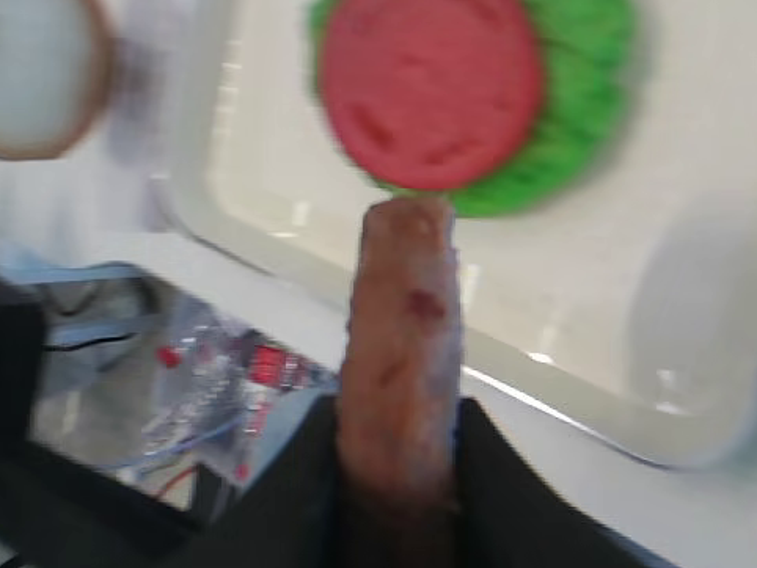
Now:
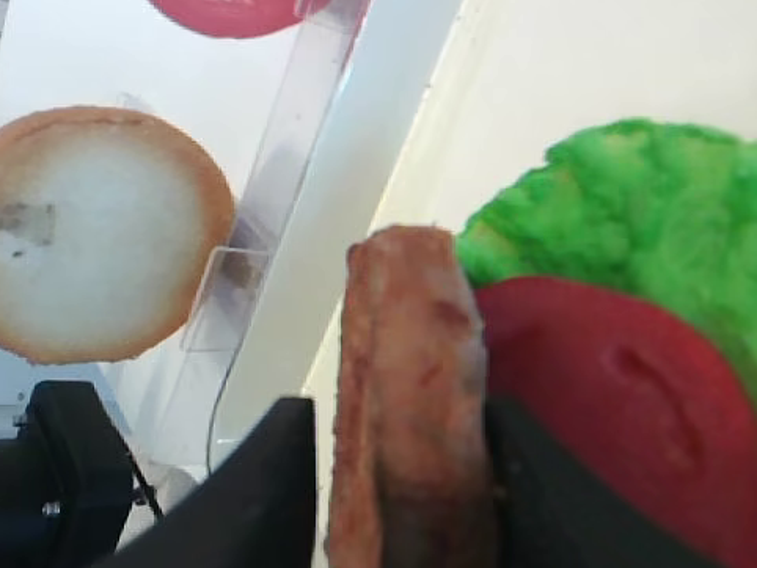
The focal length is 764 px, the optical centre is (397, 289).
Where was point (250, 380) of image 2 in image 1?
[176, 136]
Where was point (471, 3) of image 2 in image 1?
out of view
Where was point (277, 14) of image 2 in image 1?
out of view
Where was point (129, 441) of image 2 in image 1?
[17, 291]
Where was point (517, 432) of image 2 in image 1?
on the gripper
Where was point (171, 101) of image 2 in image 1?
out of view
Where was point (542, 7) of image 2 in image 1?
out of view
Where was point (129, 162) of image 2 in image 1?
out of view
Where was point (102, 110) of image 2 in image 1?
out of view
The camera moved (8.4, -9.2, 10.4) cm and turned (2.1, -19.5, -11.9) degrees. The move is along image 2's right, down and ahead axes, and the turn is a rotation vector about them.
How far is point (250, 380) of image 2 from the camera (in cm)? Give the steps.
Same point in image 1: (176, 136)
Lens distortion: small
Corrected for the turn = (176, 136) rotated by (-2.1, 19.5, 11.9) degrees = (473, 155)
Disparity in y = 155 - 380 = -225 px
Pixels from centre = 155 - 289 = -134 px
Depth = (focal length · move down - pixels from centre · move ahead) / disparity = (764 · (-9.2) - (-134) · 10.4) / (-225) = (-7028.8 - (-1393.6)) / (-225) = -5635.2 / (-225) = 25.0 cm
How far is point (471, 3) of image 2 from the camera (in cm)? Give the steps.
Same point in image 1: out of view, so can't triangulate
Depth ≈ 21.7 cm
